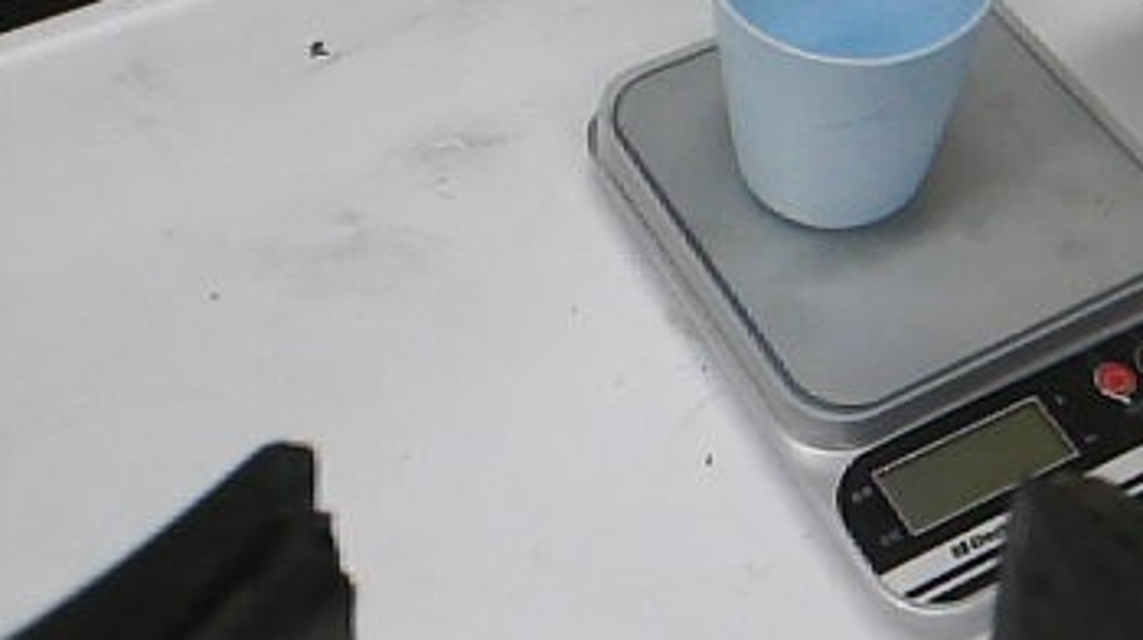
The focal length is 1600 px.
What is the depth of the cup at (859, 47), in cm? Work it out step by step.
Physical size ≈ 6.5 cm
Edge pixels: (720, 47), (974, 47)
Size in the image = 974 − 720 = 254 px
Depth = focal length × physical size / size in the image = 1600 × 6.5 / 254 = 40.9 cm
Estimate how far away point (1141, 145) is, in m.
0.535
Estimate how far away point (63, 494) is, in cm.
45.0
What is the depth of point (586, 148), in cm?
53.4
